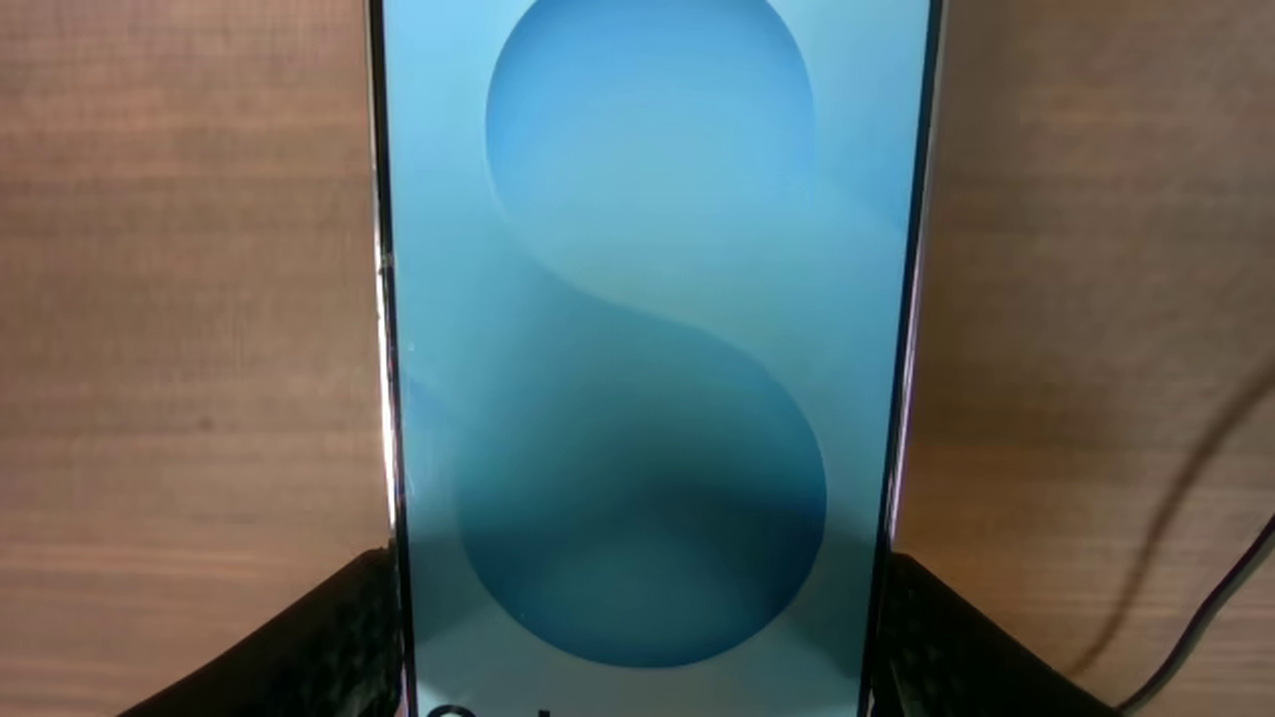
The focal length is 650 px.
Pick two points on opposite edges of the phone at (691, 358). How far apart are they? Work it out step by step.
Actual size ≈ 6.5 cm
Edge pixels: (383, 358), (909, 358)
Size in pixels = 909 - 383 = 526 px
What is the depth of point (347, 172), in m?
0.152
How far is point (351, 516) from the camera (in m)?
0.215
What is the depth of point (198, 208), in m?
0.159
